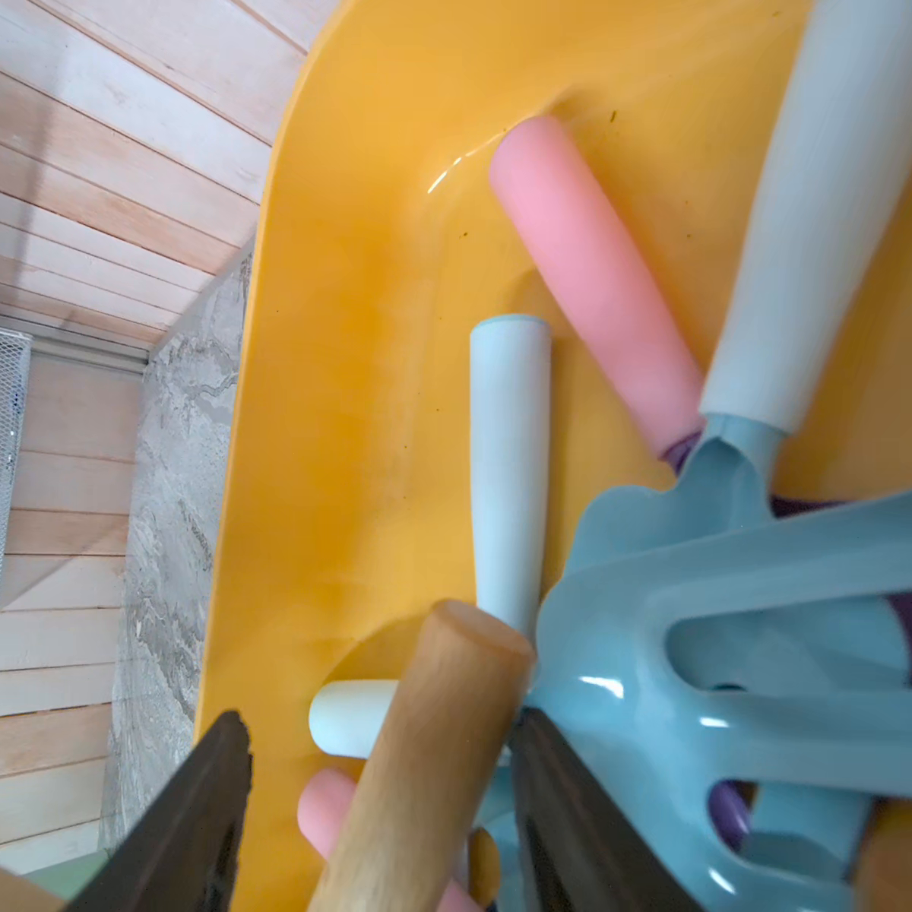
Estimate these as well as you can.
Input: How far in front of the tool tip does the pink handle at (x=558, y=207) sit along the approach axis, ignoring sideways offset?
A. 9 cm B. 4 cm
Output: A
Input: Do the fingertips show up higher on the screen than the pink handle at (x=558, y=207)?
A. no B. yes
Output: A
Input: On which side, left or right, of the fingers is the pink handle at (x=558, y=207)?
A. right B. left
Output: A
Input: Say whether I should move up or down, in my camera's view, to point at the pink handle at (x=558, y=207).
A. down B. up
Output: B
